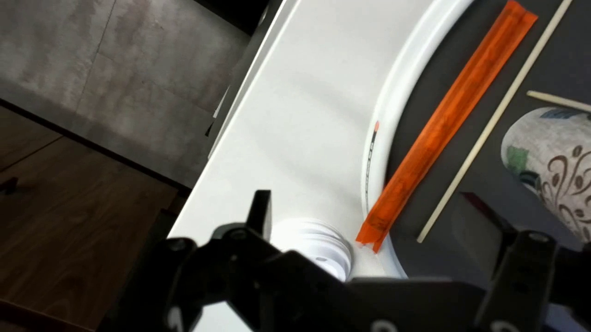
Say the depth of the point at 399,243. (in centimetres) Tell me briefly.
The camera depth at the point at 399,243 is 30.5cm.
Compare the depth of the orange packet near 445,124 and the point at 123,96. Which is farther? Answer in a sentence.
Of the orange packet near 445,124 and the point at 123,96, the camera is farther from the point at 123,96.
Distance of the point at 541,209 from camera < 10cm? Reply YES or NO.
NO
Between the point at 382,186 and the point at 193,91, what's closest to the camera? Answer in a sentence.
Out of the point at 382,186 and the point at 193,91, closest to the camera is the point at 382,186.
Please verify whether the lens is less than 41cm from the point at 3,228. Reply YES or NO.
NO
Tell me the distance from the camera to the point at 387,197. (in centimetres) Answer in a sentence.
From the viewpoint of this photo, the point at 387,197 is 27.4cm away.
